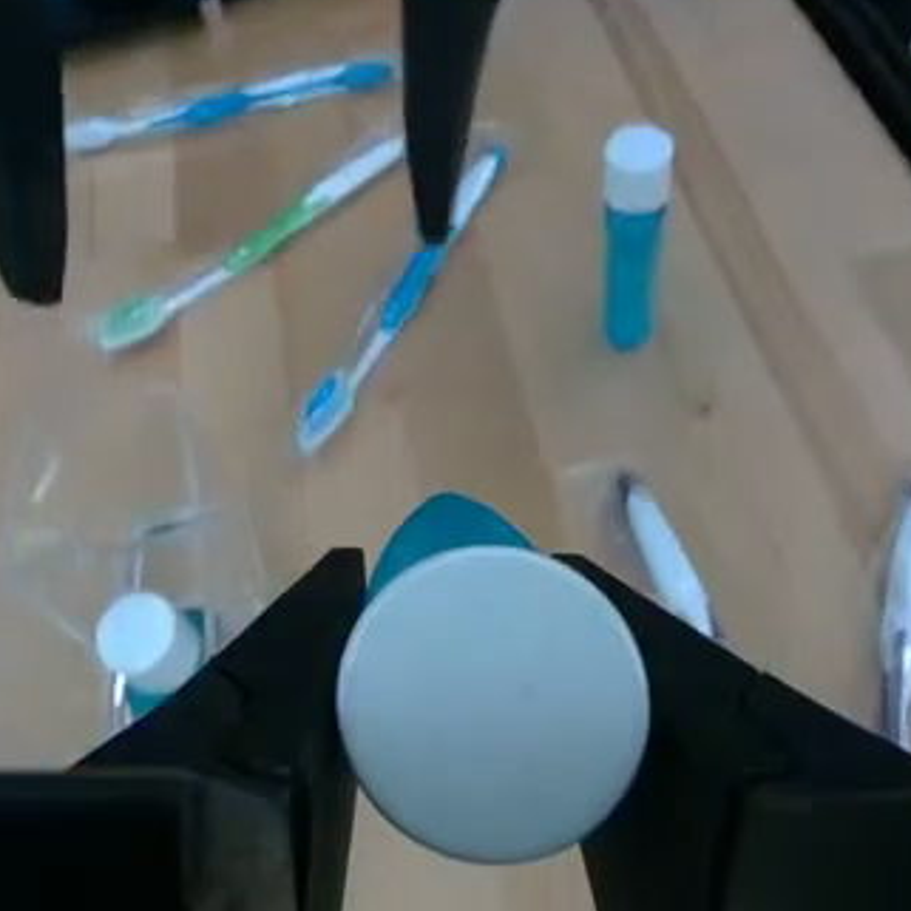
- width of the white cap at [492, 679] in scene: 23 millimetres.
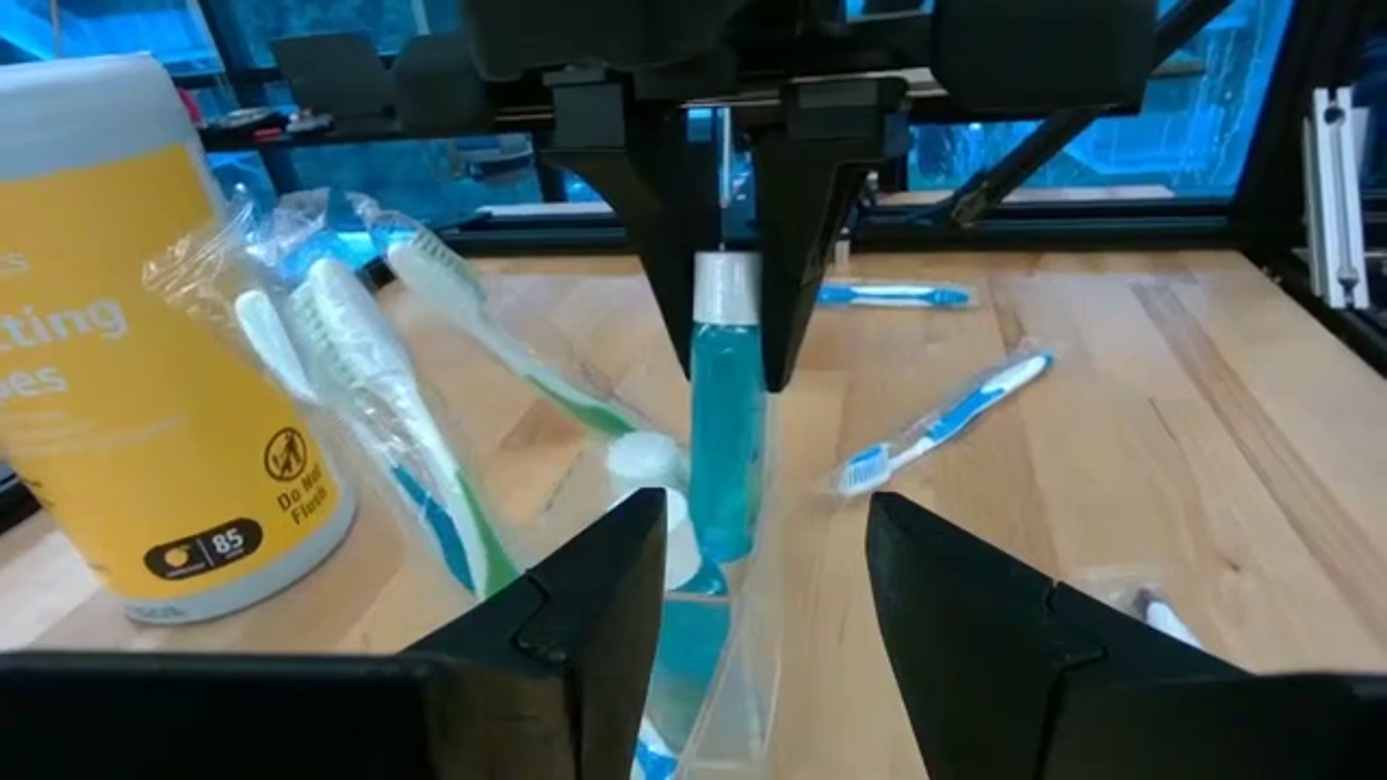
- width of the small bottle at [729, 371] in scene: 21 millimetres.
